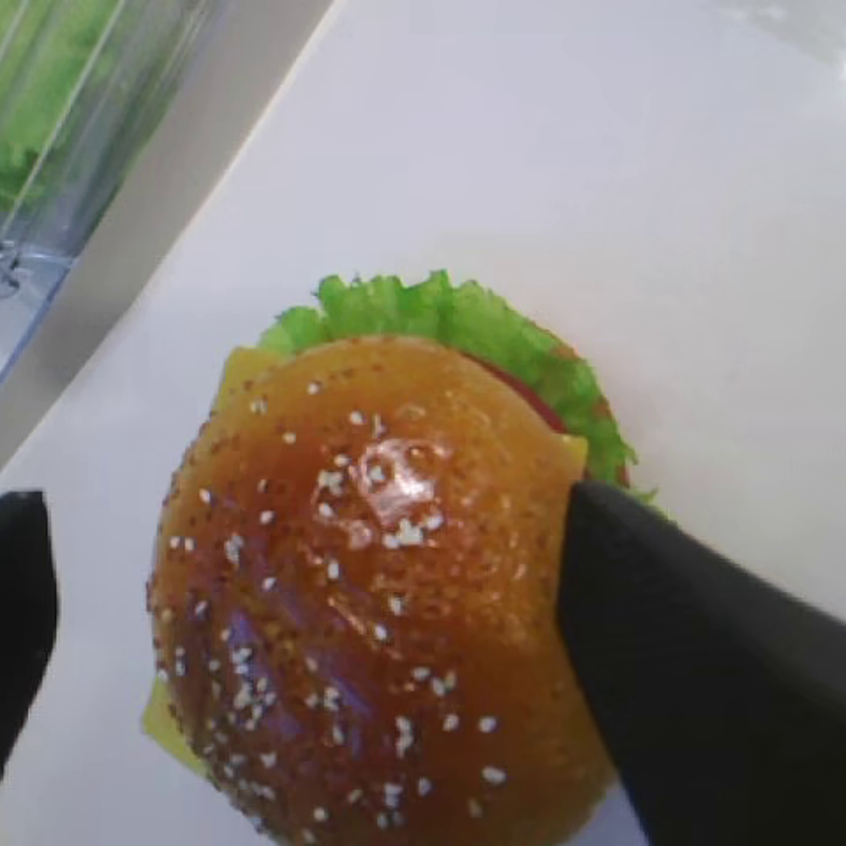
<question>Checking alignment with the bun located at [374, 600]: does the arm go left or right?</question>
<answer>Right</answer>
